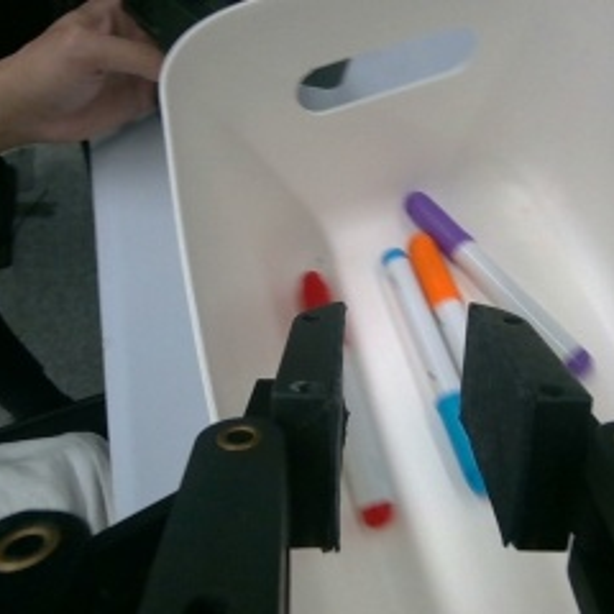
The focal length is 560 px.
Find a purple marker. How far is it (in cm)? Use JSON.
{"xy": [428, 213], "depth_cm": 30.7}
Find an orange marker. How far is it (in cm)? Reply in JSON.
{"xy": [428, 262], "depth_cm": 29.4}
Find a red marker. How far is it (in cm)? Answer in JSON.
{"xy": [367, 469], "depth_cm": 25.4}
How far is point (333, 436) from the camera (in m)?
0.075
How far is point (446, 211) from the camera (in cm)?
32.0
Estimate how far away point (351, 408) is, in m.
0.267
